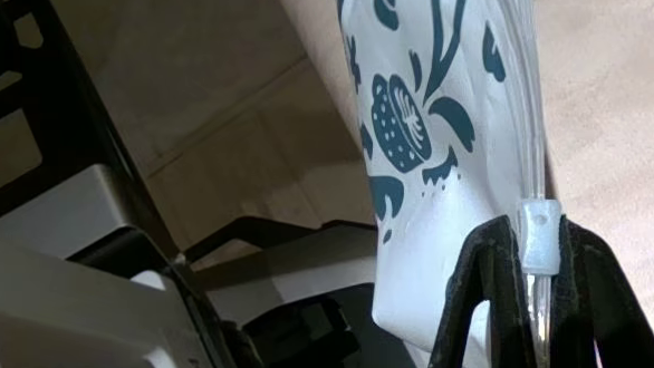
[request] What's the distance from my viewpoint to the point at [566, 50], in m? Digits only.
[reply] 0.290
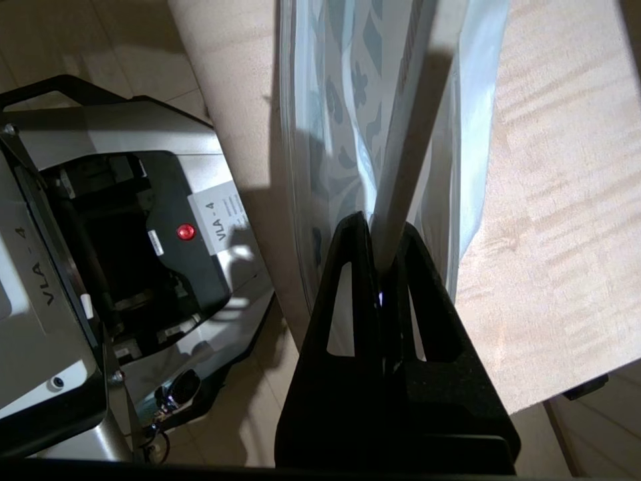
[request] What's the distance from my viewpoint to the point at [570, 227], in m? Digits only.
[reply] 0.213
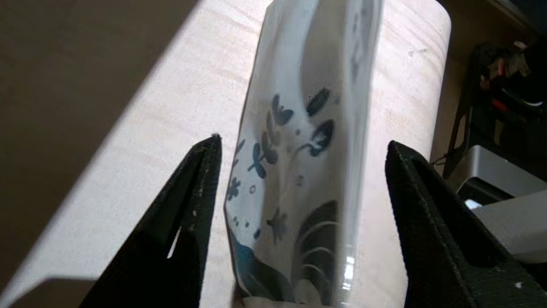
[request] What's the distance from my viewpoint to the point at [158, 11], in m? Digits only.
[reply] 0.221
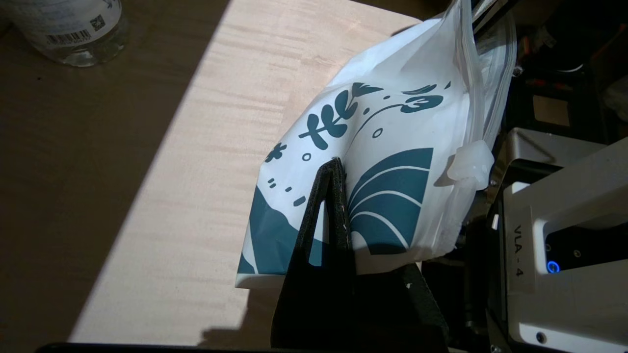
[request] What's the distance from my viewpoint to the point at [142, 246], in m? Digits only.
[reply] 0.201
